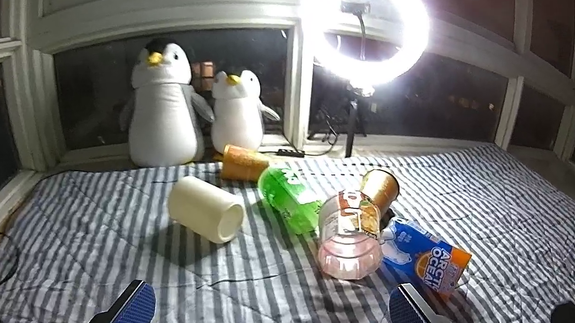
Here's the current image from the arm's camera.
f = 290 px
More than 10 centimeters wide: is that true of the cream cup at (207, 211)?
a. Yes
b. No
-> b
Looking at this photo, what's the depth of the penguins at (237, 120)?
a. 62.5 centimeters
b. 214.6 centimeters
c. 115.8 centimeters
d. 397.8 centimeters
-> a
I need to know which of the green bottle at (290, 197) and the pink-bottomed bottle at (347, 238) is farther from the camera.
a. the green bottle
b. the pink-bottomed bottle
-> a
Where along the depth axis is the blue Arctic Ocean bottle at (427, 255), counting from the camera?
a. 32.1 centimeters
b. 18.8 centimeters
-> a
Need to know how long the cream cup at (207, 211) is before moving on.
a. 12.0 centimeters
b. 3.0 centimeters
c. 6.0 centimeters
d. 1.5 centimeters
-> a
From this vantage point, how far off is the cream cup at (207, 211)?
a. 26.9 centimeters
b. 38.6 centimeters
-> b
